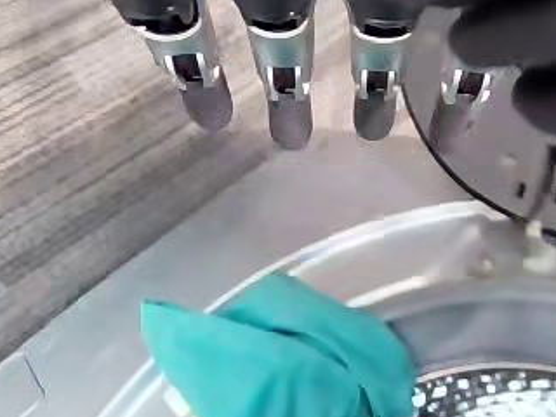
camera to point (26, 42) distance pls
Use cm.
54.4 cm
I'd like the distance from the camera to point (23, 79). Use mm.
549 mm
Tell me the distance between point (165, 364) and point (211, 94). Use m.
0.192 m
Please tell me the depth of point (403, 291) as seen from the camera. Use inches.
12.9 in
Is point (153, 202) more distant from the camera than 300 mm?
yes
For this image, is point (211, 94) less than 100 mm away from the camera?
no
